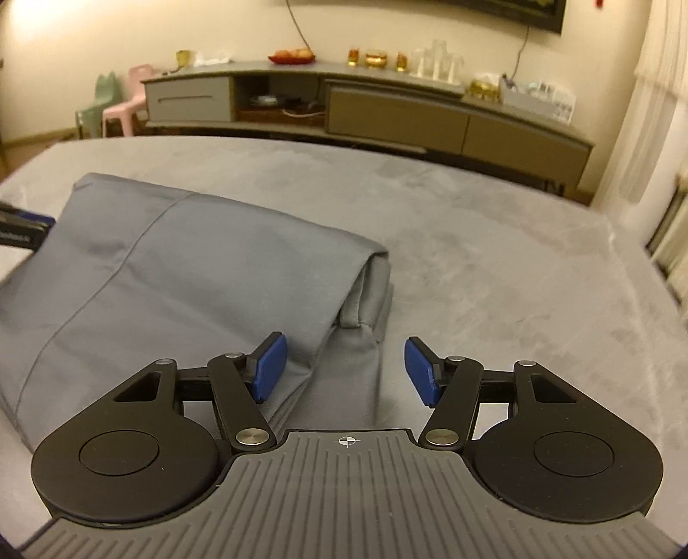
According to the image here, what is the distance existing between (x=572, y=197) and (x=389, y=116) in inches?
36.50

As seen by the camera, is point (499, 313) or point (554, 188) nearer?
point (499, 313)

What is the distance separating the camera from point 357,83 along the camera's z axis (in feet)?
3.610

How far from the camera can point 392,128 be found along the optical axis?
1166 mm

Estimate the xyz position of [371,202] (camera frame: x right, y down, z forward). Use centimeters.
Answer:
(1.9, -7.2, 30.2)

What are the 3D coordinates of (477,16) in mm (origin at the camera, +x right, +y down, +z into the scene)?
(577, -1203, 1024)

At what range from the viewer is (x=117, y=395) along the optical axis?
2.57 inches

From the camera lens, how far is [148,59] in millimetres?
1444

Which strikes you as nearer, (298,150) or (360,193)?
(360,193)

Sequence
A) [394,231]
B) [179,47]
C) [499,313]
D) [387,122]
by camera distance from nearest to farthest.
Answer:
[499,313] < [394,231] < [387,122] < [179,47]

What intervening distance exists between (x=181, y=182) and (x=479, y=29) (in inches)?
59.36

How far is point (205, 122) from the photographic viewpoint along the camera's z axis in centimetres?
135.5

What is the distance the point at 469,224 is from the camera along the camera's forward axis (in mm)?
290

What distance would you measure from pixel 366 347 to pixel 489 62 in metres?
1.589

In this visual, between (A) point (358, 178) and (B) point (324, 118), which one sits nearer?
(A) point (358, 178)

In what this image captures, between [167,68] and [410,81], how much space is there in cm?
158.8

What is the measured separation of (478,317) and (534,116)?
1348 millimetres

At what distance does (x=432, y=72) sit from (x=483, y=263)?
130.1 cm

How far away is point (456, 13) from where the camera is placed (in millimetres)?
1041

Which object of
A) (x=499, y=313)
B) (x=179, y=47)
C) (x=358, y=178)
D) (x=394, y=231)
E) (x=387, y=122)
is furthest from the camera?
(x=179, y=47)

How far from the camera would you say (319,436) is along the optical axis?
0.197ft

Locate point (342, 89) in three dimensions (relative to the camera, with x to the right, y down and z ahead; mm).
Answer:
(-33, -735, 1102)

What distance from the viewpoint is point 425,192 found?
12.85 inches
